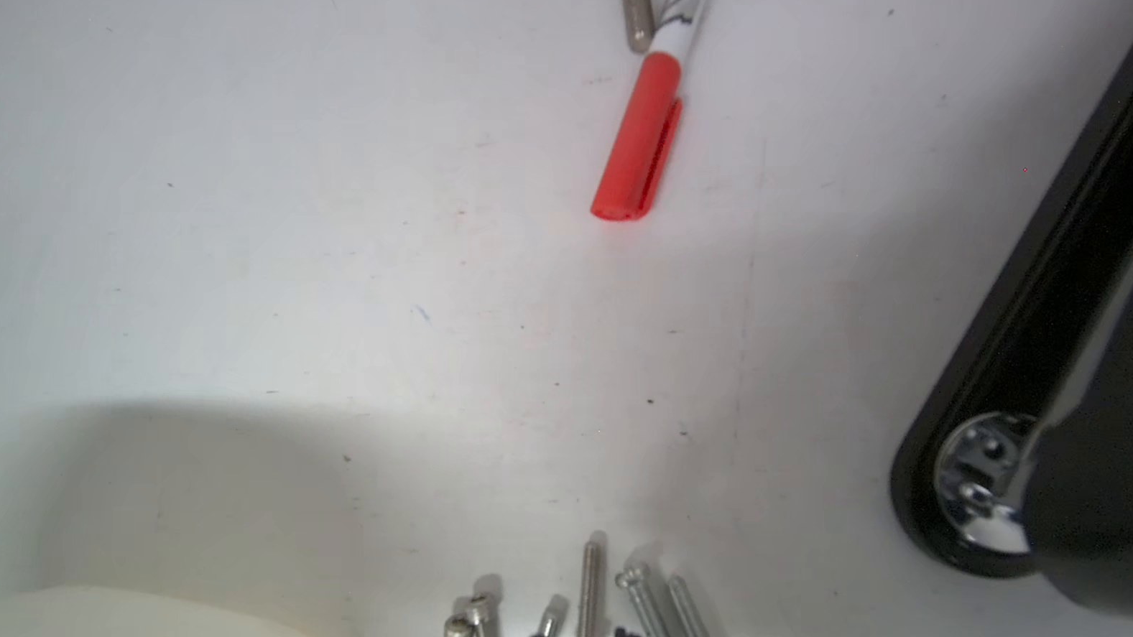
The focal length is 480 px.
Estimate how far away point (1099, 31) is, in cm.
11.5
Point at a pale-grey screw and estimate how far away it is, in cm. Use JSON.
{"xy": [482, 603], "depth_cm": 13.3}
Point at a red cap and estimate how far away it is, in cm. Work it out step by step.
Position in the image: (640, 149)
Endpoints: (619, 130), (669, 148)
Size in the image = √((669 - 619)² + (148 - 130)²) = 53 px
Physical size ≈ 1.5 cm
Depth = focal length × physical size / size in the image = 480 × 1.5 / 53 = 13.6 cm
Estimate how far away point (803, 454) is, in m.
0.122
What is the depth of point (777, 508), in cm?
12.2
